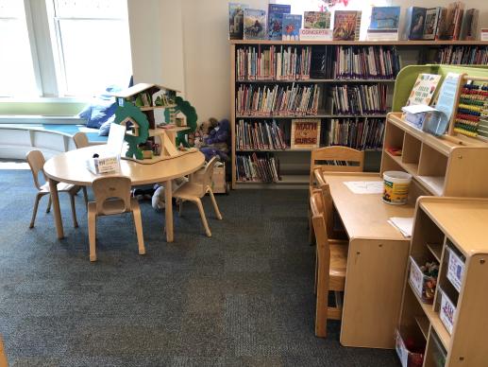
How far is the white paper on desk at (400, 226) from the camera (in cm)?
193.8
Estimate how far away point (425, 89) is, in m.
2.16
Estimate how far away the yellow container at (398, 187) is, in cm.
220.5
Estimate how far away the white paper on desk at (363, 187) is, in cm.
252.0
